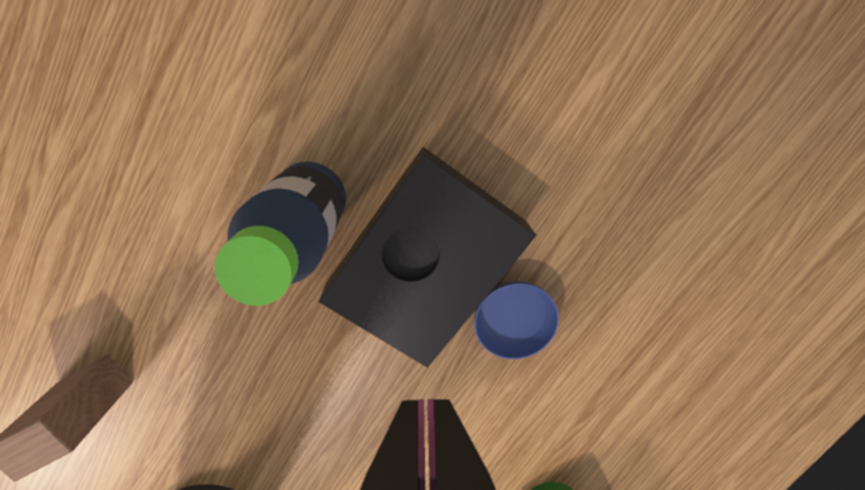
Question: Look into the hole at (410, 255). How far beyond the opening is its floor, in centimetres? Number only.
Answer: 0.8

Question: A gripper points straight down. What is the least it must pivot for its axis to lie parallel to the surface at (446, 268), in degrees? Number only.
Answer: 90

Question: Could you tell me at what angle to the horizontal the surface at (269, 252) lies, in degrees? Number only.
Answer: 0

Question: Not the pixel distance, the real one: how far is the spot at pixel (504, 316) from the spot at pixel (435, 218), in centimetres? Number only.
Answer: 9.4

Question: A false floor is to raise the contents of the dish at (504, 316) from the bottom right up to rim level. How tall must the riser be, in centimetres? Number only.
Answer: 1.2

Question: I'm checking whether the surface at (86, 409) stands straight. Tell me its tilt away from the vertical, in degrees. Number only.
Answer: 0

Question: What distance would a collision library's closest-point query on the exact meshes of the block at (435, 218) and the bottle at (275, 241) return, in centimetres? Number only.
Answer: 1.6

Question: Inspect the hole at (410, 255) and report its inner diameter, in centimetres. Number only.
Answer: 3.4

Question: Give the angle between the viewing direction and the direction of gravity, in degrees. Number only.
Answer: 20

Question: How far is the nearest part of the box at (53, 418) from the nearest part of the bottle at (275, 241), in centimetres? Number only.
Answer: 15.8

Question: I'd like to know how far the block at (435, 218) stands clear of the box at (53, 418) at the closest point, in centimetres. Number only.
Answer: 15.6

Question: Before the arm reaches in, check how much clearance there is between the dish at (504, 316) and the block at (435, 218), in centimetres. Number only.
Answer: 0.6

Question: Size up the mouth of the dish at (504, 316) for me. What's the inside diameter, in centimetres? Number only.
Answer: 5.3

